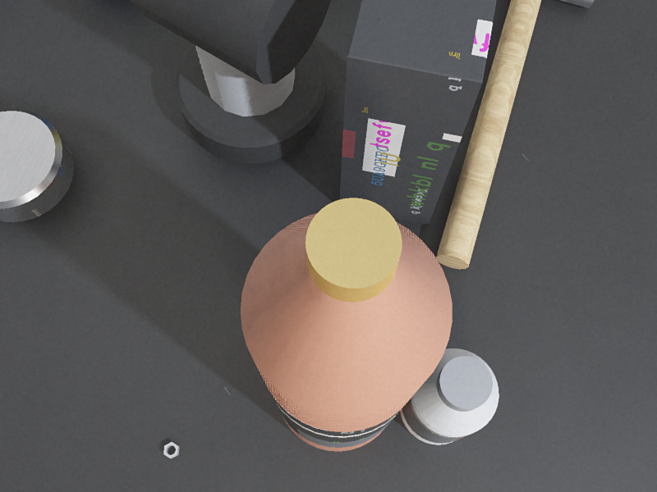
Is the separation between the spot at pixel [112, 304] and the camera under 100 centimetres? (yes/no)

Yes.

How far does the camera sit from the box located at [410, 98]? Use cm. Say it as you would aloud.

Thirty-nine centimetres.

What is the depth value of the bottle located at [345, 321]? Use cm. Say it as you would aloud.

Twenty-four centimetres.

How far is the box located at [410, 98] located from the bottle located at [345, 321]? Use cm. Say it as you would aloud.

Nineteen centimetres.

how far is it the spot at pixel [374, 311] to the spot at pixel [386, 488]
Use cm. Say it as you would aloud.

Twenty-nine centimetres.

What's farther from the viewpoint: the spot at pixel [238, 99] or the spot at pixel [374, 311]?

The spot at pixel [238, 99].

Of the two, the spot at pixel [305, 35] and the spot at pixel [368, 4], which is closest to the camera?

The spot at pixel [368, 4].

